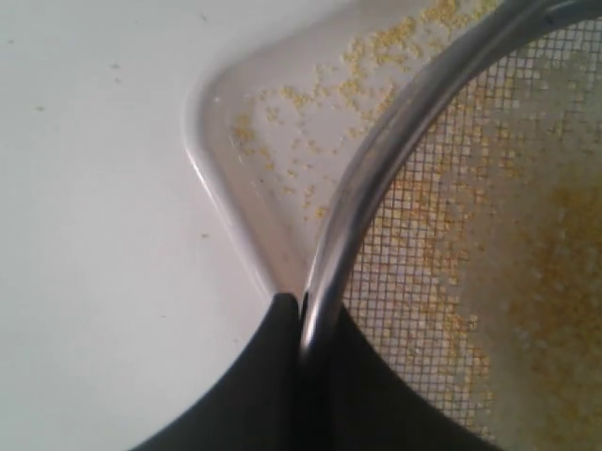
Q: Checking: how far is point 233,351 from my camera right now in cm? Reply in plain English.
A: Point 233,351 sits 19.0 cm from the camera.
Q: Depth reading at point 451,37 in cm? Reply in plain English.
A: Measured from the camera, point 451,37 is 18.5 cm away.
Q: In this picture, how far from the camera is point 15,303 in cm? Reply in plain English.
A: Looking through the camera, point 15,303 is about 18.4 cm away.
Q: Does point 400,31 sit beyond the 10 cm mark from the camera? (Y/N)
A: Y
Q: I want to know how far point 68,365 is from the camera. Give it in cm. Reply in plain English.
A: Point 68,365 has a depth from the camera of 18.7 cm.
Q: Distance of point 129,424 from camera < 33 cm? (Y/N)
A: Y
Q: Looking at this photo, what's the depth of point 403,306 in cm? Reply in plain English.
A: Relative to the camera, point 403,306 sits at a depth of 17.3 cm.
